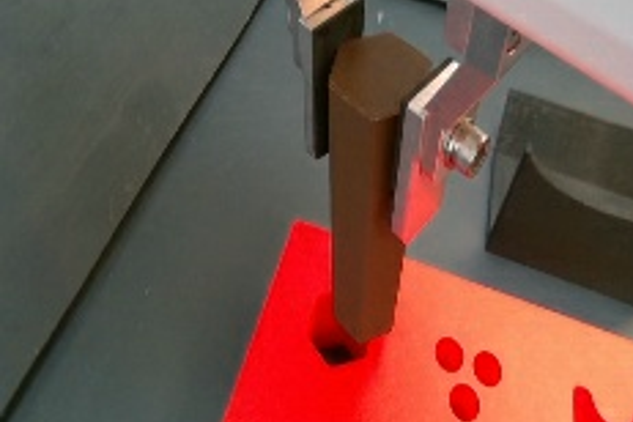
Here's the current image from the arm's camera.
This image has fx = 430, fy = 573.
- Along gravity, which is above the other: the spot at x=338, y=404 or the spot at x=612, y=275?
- The spot at x=338, y=404.
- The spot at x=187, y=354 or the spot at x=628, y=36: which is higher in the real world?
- The spot at x=628, y=36.
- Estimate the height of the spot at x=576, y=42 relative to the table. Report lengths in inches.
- 8.3 inches.
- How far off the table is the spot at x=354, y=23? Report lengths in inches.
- 6.7 inches.
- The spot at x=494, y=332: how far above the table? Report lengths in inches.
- 2.0 inches.
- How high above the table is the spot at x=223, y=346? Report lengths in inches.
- 0.0 inches.
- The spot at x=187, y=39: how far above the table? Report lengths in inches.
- 1.1 inches.
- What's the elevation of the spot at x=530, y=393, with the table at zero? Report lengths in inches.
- 2.0 inches.
